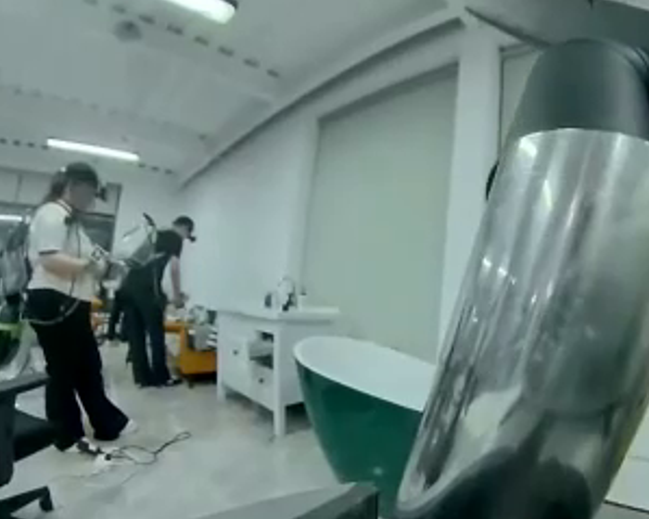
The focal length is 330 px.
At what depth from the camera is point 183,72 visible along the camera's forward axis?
3.235 meters

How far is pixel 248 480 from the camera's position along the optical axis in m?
1.395

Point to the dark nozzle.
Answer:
(600, 68)

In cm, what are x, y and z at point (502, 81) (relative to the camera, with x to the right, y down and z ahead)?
(101.3, -116.7, 177.7)

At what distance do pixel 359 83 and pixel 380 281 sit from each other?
1616 mm

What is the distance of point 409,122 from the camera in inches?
90.70

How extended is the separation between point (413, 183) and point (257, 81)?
6.247 feet

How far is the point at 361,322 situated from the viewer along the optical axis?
7.587 feet

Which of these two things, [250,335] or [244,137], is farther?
[244,137]

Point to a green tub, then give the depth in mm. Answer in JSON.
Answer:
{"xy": [354, 404], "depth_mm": 1112}

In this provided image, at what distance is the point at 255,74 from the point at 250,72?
0.144 ft

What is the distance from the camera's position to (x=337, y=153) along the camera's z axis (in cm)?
288.3

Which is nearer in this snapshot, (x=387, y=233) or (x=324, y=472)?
(x=324, y=472)

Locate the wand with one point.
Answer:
[569, 320]

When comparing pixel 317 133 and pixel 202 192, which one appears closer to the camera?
pixel 317 133

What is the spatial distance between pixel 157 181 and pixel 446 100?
470.7cm

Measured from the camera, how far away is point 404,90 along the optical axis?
7.905ft

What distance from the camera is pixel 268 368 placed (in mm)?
2104

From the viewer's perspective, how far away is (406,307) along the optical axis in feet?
6.649

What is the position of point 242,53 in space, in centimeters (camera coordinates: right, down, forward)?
(-79.6, -180.2, 286.3)
